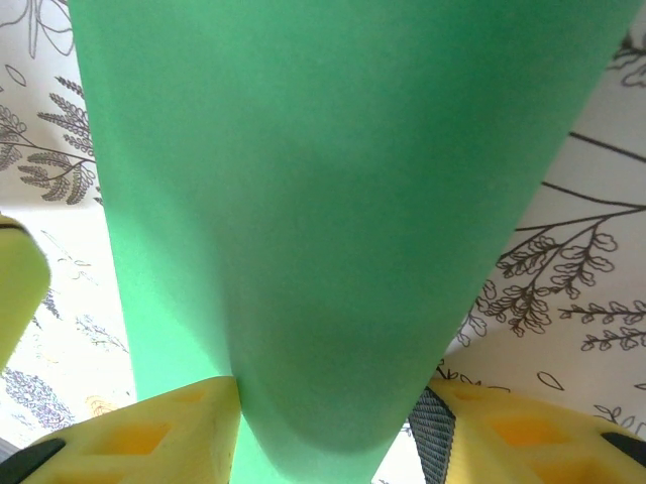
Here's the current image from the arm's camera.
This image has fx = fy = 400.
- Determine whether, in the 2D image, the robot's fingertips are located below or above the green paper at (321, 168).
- Below.
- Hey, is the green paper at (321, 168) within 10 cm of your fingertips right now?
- Yes.
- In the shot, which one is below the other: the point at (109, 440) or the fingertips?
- The point at (109, 440).
